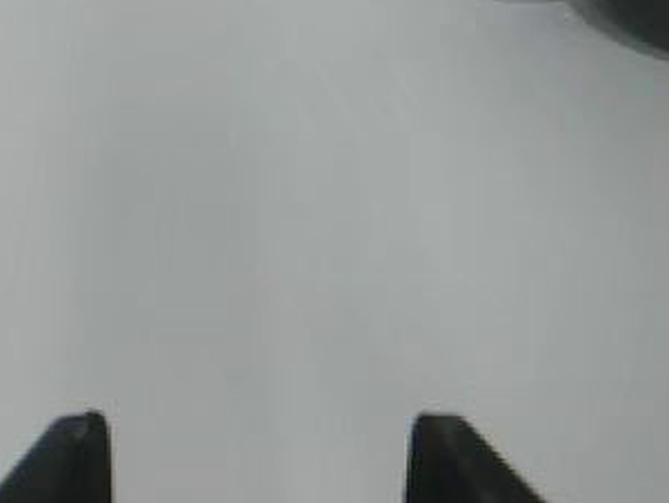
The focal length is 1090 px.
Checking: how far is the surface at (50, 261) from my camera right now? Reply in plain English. Seen from the camera, the surface at (50, 261) lies at a depth of 36.0 cm.
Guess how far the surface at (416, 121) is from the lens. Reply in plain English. In camera coordinates, the surface at (416, 121) has a depth of 39.1 cm.
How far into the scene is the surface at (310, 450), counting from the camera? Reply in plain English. The depth of the surface at (310, 450) is 31.2 cm.
